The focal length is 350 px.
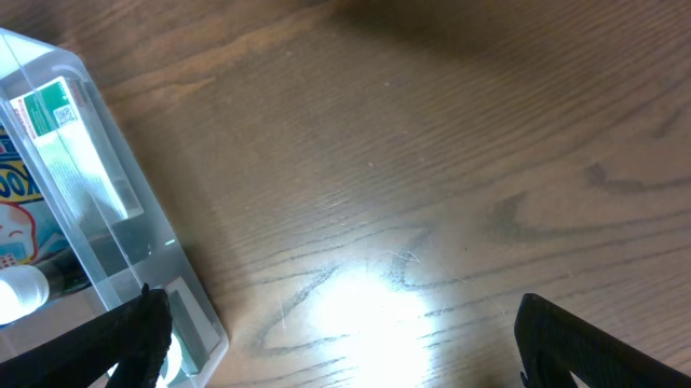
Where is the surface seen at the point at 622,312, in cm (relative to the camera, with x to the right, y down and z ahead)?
(22.2, 9.5, 27.4)

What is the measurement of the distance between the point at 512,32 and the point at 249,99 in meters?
0.204

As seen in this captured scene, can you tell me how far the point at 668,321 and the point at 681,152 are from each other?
13.2 cm

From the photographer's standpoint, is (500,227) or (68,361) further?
(500,227)

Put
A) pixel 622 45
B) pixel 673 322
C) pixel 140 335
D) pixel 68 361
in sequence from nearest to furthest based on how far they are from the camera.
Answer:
1. pixel 68 361
2. pixel 140 335
3. pixel 622 45
4. pixel 673 322

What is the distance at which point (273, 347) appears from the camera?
31.2 centimetres

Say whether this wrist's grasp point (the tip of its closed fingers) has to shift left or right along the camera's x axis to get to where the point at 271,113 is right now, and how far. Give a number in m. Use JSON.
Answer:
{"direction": "left", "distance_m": 0.056}

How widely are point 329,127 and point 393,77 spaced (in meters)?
0.062

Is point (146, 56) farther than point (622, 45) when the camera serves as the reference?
Yes

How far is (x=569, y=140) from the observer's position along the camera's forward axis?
0.853 ft

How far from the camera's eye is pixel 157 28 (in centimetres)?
28.0

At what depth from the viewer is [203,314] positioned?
0.302m

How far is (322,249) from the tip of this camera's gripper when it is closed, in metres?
0.199

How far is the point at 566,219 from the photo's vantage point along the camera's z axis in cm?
26.9

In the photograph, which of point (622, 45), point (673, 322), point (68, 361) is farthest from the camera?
point (673, 322)

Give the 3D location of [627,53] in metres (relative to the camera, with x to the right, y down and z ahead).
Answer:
(0.203, -0.099, 0.247)

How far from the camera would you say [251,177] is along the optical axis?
29.0 cm

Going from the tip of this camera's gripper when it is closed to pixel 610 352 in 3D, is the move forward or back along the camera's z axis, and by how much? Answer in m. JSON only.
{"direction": "back", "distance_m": 0.031}

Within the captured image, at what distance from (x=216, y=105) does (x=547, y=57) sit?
0.838 feet

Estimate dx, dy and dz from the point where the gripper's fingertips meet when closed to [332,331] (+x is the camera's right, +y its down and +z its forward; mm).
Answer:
(-9, 86, 209)

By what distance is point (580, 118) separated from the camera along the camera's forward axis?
25.7cm

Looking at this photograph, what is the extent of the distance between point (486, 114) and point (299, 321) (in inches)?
9.03

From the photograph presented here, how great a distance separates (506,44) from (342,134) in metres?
0.137

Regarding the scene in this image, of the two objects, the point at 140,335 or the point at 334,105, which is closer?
the point at 140,335

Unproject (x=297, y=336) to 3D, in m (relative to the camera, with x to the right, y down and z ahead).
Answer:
(-0.039, 0.127, 0.308)

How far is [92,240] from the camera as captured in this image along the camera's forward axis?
0.280m

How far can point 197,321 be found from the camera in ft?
0.972
